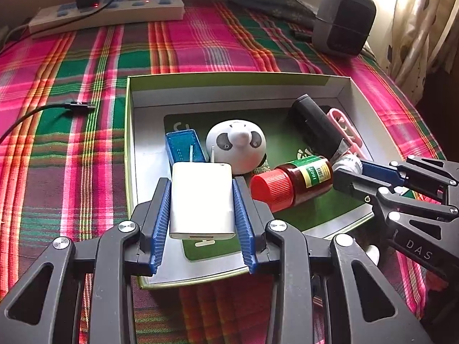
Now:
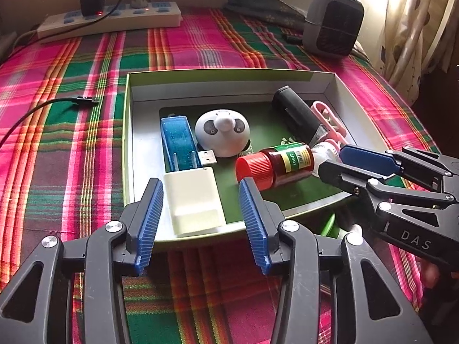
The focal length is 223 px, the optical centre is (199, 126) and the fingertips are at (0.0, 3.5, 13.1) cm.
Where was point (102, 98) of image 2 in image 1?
[98, 102]
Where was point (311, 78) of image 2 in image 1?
[326, 83]
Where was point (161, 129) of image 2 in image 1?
[167, 144]
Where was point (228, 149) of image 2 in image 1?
[243, 165]
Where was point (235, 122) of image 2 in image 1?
[251, 136]
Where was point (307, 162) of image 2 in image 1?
[327, 178]
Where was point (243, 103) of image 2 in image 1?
[255, 109]
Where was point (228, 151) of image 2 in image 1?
[242, 168]
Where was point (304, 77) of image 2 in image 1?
[319, 82]
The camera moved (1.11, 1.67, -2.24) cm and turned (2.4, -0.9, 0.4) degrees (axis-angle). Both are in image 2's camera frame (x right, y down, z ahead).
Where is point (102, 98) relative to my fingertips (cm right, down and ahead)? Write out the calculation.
Match in image 1: (98, 102)
Lens distortion: too large to triangulate
Estimated depth ~ 21.9 cm
Right of the camera ~ -10.3 cm
Down from the camera ~ -3.0 cm
From the fingertips = (right, down, depth) - fingertips = (-10.3, -3.0, 21.9) - (0.0, 3.5, 13.1) = (-10.3, -6.5, 8.8) cm
Between the fingers? no
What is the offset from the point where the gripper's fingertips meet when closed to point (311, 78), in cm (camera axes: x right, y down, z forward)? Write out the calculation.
Match in image 1: (326, 83)
Lens distortion: too large to triangulate
Estimated depth ~ 23.8 cm
Right of the camera ~ 13.3 cm
Down from the camera ~ -5.7 cm
From the fingertips = (right, down, depth) - fingertips = (13.3, -5.7, 23.8) - (0.0, 3.5, 13.1) = (13.3, -9.2, 10.7) cm
Between the fingers? no
